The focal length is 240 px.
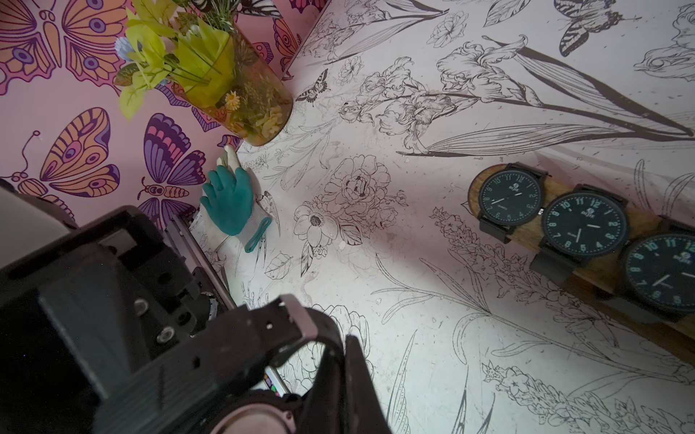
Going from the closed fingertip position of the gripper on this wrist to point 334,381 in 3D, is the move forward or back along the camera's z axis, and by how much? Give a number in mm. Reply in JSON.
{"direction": "back", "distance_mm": 23}

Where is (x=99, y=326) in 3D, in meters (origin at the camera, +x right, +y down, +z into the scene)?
(-0.077, 0.034, 0.077)

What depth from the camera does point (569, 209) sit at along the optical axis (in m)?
0.16

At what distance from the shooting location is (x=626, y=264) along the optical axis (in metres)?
0.14

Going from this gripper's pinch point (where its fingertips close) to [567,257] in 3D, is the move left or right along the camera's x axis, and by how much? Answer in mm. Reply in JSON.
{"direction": "right", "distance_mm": 149}

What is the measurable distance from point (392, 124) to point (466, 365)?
30.3cm

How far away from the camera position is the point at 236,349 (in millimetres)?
68

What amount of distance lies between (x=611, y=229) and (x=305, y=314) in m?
0.19

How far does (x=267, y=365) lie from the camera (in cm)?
7.1

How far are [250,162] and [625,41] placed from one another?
58.3 cm

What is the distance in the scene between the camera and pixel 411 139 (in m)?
0.35

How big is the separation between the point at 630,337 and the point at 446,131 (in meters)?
0.25

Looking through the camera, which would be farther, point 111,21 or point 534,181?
point 111,21

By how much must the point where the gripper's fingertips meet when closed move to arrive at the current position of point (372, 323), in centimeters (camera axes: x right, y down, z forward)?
(3.6, 7.2, 19.5)

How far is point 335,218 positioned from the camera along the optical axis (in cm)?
37.2

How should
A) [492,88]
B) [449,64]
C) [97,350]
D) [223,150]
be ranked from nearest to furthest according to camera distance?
[97,350] < [492,88] < [449,64] < [223,150]

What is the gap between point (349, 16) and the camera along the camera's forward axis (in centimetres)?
54.2

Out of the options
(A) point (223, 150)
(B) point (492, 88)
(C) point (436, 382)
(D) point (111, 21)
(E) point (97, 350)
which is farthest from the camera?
(A) point (223, 150)

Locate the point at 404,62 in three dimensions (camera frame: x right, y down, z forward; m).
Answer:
(0.106, -0.235, 0.409)

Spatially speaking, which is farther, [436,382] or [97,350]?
[436,382]

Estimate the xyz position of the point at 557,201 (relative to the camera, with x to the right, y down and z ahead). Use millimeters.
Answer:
(147, -7, 165)

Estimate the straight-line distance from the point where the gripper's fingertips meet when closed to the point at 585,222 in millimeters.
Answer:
173

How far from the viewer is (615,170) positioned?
226mm

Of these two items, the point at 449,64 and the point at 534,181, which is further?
the point at 449,64

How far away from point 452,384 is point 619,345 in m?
0.13

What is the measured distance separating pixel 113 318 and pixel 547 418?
0.962 feet

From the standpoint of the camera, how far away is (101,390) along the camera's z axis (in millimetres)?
69
